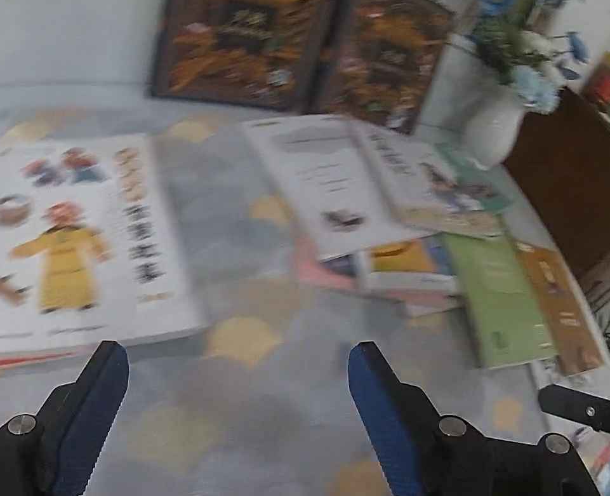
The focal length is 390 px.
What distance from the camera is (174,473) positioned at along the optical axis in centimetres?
20.8

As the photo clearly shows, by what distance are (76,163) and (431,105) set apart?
0.605 meters

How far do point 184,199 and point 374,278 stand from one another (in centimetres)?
19.4

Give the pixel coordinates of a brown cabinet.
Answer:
[582, 176]

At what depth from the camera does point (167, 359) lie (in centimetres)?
25.4

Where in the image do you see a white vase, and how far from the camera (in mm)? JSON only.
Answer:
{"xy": [496, 126], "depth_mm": 613}

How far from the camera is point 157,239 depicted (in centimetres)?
29.7

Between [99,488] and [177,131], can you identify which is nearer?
[99,488]

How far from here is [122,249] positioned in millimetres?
279

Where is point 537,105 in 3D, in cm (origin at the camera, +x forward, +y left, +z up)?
(54.8, -41.1, 23.5)

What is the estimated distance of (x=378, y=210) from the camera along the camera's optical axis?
41.4 centimetres

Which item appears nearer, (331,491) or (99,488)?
(99,488)

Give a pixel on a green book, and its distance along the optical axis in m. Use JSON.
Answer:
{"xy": [501, 300], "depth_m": 0.416}

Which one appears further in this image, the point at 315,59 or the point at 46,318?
the point at 315,59

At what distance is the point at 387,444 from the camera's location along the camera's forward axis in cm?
8.7

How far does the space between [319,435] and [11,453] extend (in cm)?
24.4

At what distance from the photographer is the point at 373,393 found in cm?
10.0

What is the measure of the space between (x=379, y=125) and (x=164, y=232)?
0.394 meters

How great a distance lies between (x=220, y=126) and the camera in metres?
0.447

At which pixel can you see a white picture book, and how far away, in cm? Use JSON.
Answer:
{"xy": [73, 240], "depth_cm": 26.5}

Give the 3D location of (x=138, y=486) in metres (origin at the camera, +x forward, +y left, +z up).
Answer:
(0.194, 0.097, -0.151)

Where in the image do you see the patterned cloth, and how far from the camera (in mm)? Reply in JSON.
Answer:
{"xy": [238, 456], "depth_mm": 233}
